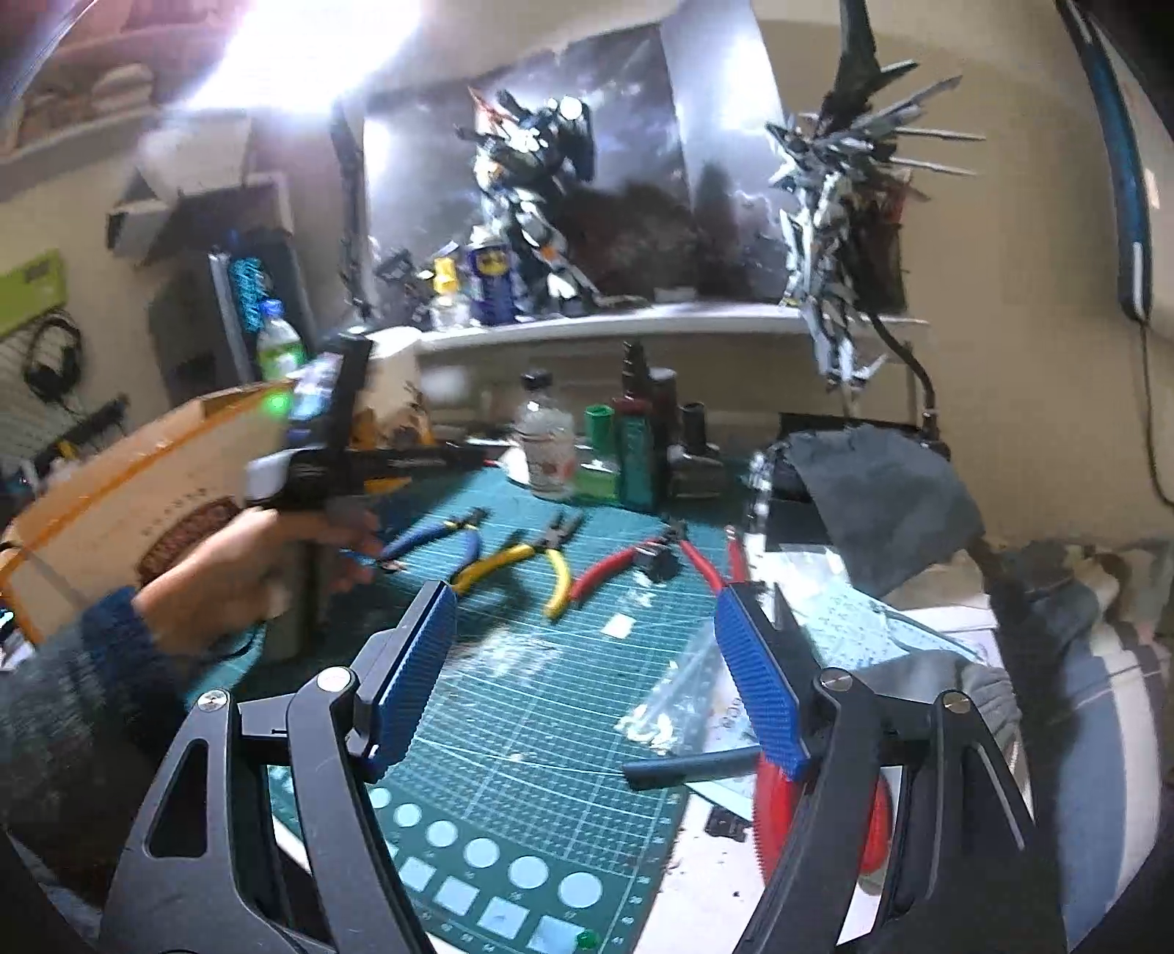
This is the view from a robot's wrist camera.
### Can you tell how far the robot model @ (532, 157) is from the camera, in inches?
roughly 14.4 inches

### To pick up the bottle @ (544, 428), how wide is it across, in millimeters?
roughly 49 millimeters

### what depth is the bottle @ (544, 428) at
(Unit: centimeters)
roughly 38.1 centimeters

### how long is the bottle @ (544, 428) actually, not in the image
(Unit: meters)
roughly 0.112 meters

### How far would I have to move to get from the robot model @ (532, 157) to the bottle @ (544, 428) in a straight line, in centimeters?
roughly 27.3 centimeters

